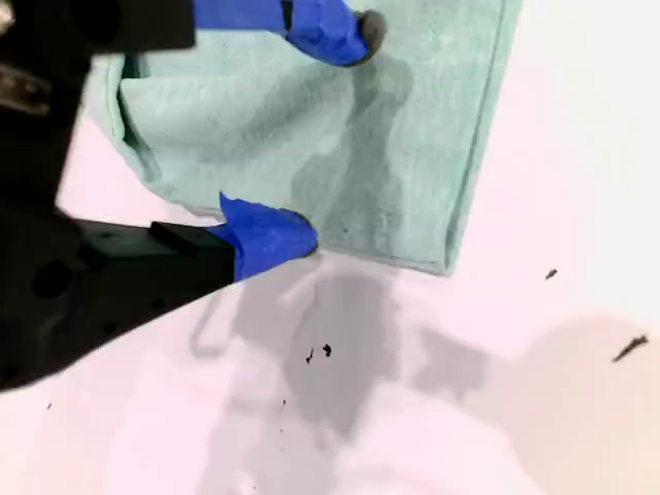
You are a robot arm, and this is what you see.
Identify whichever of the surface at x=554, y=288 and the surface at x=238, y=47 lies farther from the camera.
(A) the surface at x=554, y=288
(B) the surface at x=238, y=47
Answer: (B) the surface at x=238, y=47
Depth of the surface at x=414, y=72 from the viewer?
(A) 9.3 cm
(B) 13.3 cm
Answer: (B) 13.3 cm
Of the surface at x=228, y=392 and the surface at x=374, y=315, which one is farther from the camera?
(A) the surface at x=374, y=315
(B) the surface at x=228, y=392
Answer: (B) the surface at x=228, y=392
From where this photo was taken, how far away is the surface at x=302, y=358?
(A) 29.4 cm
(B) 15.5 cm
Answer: (B) 15.5 cm
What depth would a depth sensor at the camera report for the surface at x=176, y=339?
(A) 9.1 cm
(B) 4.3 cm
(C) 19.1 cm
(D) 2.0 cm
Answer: (C) 19.1 cm
